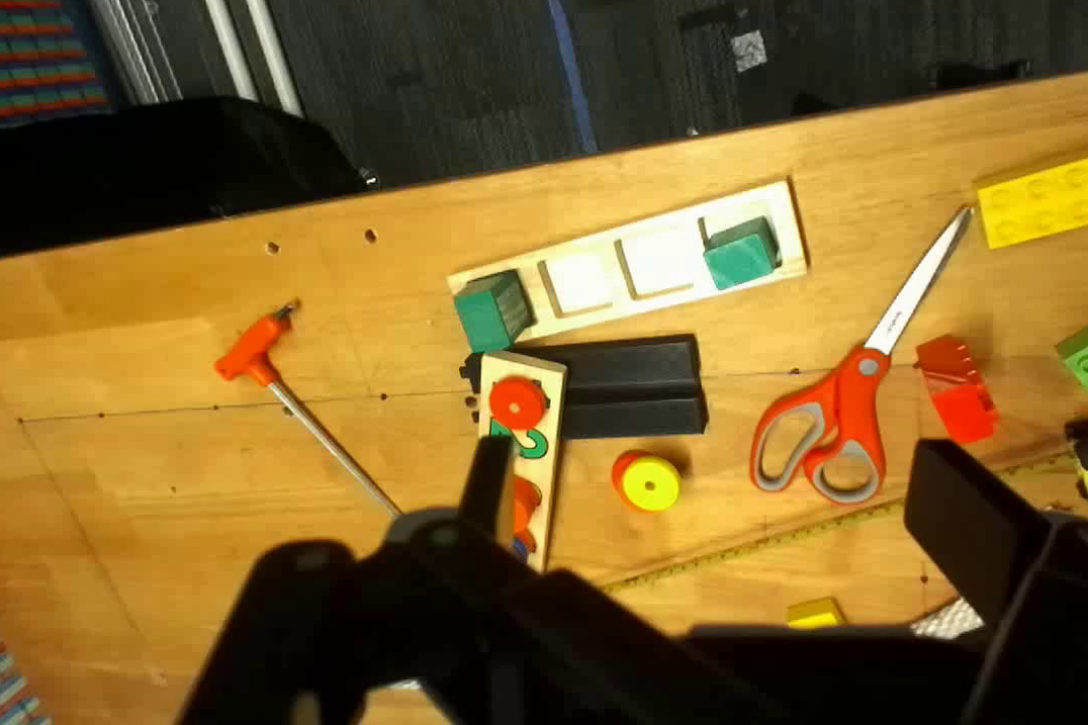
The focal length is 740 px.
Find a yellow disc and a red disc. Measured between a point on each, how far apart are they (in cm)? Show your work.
Yellow disc: pixel (650, 475), depth ≈ 47.1 cm
Red disc: pixel (516, 399), depth ≈ 46.6 cm
Gap in the image plane ≈ 9.8 cm
Depth gap = 47.1 - 46.6 = 0.5 cm
Total distance = √(gap in the image plane² + depth gap²) = √(9.8² + 0.5²) = 9.8 cm
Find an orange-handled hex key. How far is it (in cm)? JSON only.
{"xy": [246, 359], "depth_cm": 54.3}
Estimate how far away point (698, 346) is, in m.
0.457
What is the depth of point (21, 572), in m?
0.784
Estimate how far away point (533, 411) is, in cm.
46.6
